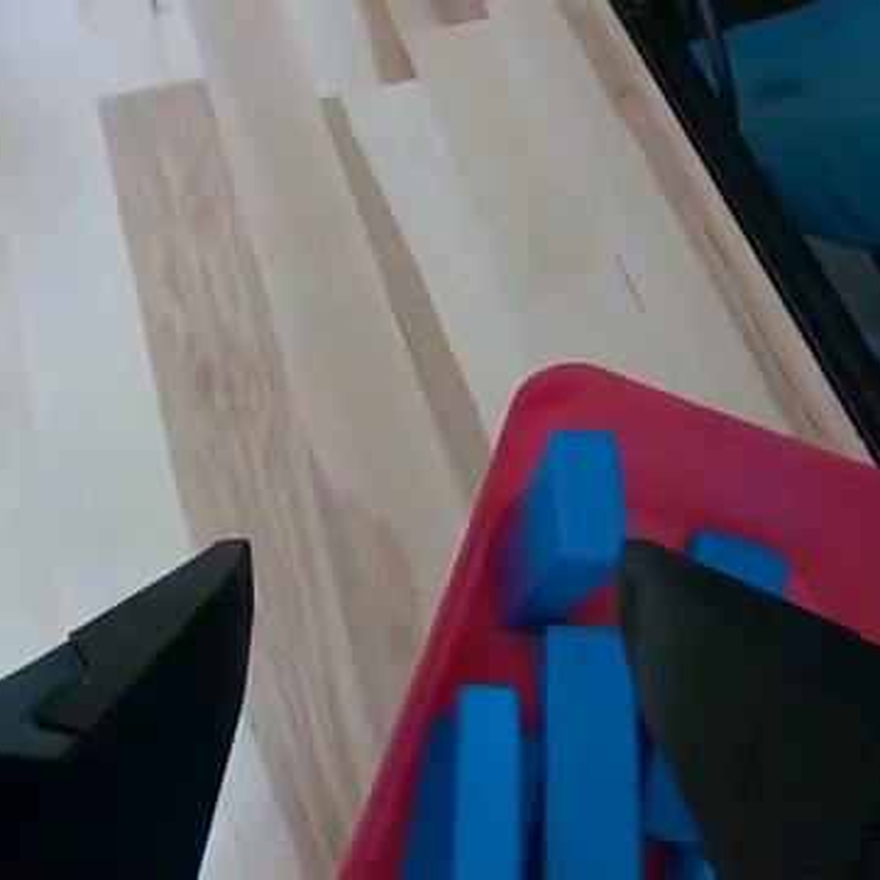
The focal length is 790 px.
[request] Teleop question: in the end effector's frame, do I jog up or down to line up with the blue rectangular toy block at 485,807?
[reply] down
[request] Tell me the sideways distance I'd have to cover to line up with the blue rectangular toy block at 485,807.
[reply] 1.9 cm to the right
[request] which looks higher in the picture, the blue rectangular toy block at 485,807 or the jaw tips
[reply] the jaw tips
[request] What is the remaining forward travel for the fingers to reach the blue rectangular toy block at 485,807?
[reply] 4.5 cm
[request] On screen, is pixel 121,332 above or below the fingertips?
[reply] above
